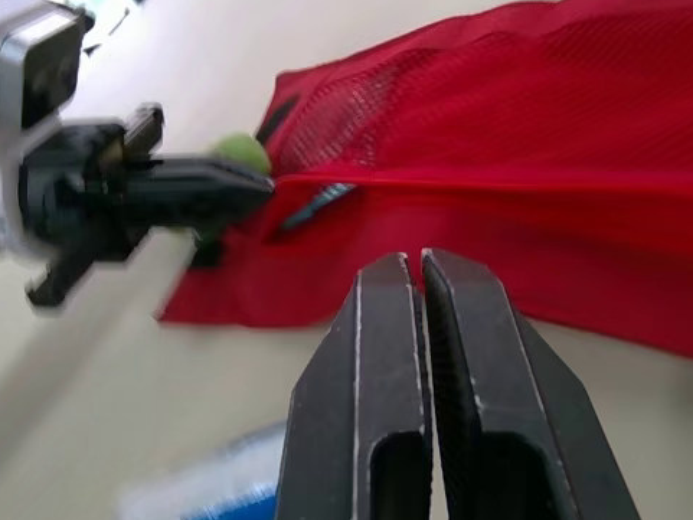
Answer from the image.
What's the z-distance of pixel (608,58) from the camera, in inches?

Close to 8.2 in.

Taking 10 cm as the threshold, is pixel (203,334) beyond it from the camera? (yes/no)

Yes.

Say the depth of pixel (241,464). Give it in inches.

Roughly 7.4 in.

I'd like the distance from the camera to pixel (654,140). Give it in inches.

About 6.8 in.

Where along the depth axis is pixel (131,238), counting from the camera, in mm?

Pixel (131,238) sits about 272 mm away.

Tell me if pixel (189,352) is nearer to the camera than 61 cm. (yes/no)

Yes.

